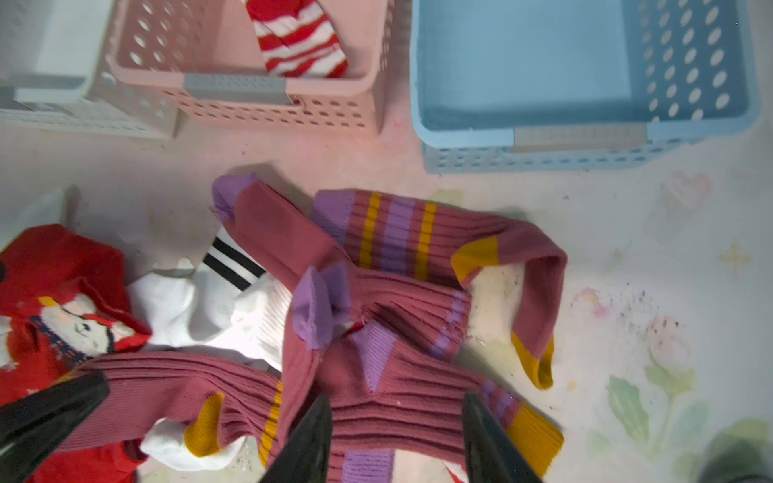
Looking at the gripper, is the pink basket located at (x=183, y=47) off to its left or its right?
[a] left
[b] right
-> a
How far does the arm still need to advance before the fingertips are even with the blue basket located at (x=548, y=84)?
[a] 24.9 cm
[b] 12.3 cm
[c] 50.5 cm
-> a
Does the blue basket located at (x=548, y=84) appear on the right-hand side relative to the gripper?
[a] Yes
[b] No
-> a
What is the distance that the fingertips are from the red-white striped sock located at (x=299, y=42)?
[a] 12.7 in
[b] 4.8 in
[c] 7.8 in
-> a
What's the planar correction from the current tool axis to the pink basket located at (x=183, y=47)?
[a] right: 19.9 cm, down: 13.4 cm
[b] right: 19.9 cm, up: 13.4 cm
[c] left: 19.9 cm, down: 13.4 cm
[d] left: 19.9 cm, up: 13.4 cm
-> d
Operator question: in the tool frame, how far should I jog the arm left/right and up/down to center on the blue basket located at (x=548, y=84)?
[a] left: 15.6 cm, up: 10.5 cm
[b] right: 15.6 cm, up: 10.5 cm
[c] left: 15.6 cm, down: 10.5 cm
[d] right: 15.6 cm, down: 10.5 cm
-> b
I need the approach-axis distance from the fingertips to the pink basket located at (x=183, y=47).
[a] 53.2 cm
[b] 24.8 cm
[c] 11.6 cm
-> b
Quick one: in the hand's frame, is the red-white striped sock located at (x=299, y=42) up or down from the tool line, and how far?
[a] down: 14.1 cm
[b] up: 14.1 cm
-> b
